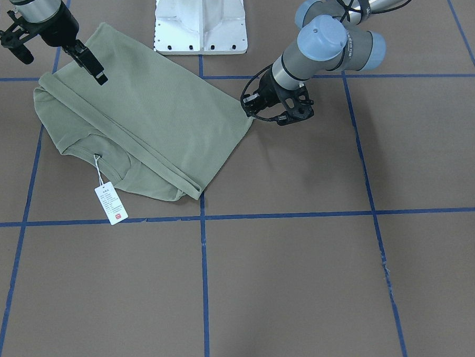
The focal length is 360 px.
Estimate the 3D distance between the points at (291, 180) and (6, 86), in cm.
78.7
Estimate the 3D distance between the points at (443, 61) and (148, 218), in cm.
94.7
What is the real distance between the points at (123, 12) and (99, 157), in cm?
48.3
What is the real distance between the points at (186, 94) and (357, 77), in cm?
47.9
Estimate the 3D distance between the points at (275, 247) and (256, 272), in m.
0.07
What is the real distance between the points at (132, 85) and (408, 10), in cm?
88.4
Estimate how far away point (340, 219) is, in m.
0.85
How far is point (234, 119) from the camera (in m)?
0.92
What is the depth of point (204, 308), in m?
0.75
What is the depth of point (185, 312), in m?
0.75
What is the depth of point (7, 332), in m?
0.72
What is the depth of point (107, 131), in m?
0.91
